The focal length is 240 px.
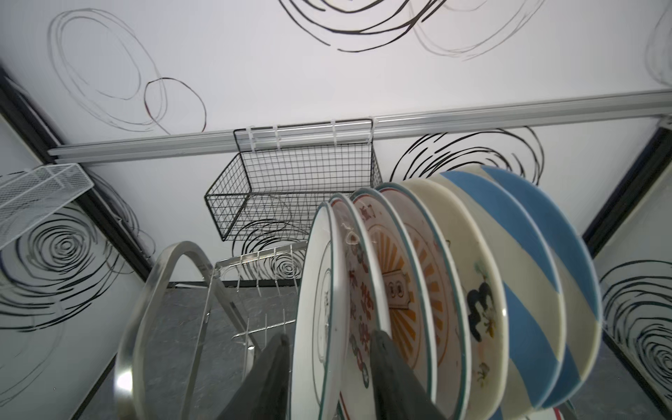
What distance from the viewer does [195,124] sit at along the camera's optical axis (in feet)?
1.579

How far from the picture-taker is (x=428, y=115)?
1.393 feet

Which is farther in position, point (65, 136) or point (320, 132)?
point (65, 136)

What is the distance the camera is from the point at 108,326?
614 millimetres

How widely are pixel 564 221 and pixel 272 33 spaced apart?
0.434m

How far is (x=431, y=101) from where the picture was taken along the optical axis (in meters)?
0.424

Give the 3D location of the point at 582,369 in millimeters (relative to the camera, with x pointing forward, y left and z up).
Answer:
(142, -154, -91)

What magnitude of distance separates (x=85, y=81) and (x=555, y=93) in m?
0.858

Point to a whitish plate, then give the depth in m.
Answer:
(316, 291), 0.246 m

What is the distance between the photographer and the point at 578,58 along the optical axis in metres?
0.374

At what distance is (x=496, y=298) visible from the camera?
139 millimetres

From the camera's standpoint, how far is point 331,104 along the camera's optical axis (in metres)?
0.438

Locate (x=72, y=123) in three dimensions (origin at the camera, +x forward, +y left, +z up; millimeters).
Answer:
(498, 545, 170)

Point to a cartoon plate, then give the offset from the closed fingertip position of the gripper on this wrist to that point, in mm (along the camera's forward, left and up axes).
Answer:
(480, 302), offset (55, -98, -5)

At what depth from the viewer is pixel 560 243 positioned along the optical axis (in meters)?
0.150

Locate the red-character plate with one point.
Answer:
(359, 305)

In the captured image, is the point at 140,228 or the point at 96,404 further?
the point at 140,228

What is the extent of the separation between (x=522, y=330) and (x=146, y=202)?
763 mm

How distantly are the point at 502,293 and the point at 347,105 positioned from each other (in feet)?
1.251

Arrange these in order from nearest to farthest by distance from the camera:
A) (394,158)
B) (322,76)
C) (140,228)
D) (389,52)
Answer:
(389,52), (322,76), (394,158), (140,228)
